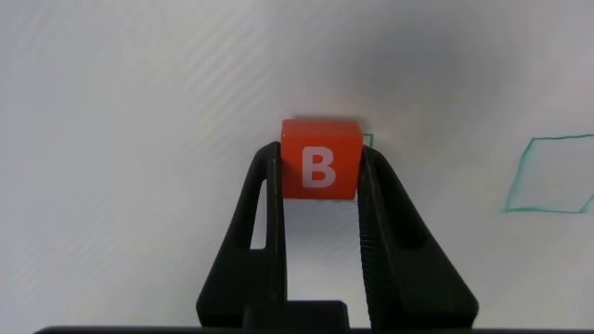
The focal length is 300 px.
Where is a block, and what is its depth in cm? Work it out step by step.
Position in the image: (320, 143)
Endpoints: (281, 158), (359, 160)
Apparent span = sqrt((359 - 281)^2 + (160 - 158)^2) = 78 px
Actual span: about 3.0 cm
Distance = focal length * actual span / apparent span = 300 * 3.0 / 78 = 11.5 cm
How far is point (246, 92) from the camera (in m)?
0.128
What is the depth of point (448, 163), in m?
0.139
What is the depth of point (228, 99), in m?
0.130
